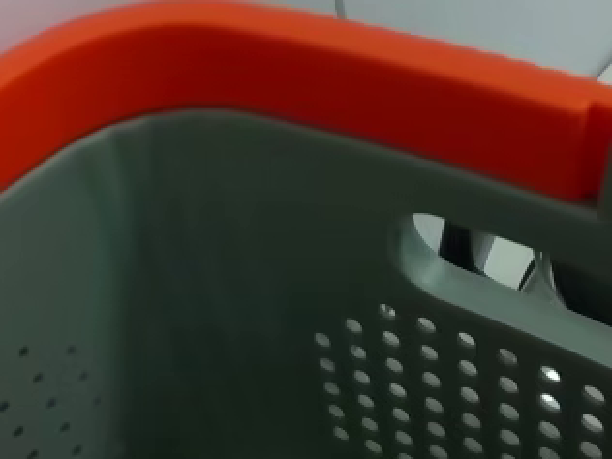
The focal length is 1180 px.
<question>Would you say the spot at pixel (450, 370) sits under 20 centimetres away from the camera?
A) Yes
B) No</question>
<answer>B) No</answer>
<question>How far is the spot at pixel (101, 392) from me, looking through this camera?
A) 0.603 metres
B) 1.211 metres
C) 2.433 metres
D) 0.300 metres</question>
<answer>D) 0.300 metres</answer>
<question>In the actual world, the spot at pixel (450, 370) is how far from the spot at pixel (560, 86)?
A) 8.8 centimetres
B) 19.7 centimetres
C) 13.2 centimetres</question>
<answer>A) 8.8 centimetres</answer>
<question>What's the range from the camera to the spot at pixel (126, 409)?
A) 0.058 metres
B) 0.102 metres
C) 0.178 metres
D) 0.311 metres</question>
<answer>D) 0.311 metres</answer>
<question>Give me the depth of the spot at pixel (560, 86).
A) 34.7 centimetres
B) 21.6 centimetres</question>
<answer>B) 21.6 centimetres</answer>
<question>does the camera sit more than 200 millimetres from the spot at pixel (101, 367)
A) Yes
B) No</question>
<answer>A) Yes</answer>
